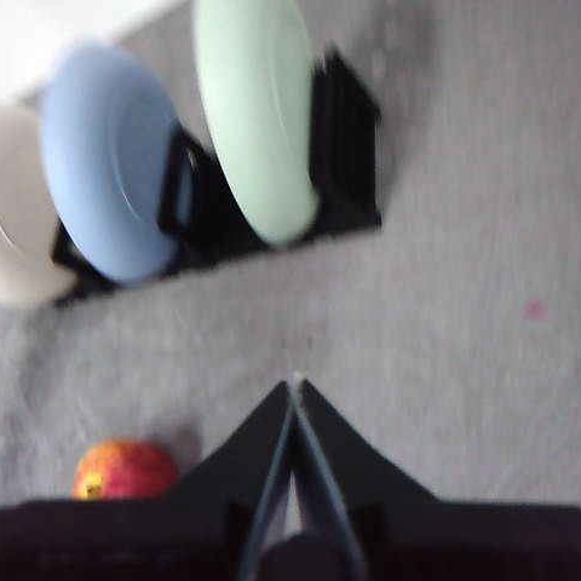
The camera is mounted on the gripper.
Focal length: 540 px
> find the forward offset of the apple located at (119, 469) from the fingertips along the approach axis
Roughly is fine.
21 centimeters
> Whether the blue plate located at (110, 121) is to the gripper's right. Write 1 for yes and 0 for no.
0
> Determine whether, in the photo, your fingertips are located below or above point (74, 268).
below
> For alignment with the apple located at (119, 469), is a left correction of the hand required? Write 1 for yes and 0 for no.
1
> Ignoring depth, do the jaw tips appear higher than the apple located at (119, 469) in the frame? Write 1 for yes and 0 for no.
1
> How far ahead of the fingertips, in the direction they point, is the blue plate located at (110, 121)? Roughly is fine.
30 centimeters
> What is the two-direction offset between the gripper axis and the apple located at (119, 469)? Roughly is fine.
left by 13 centimeters and down by 19 centimeters
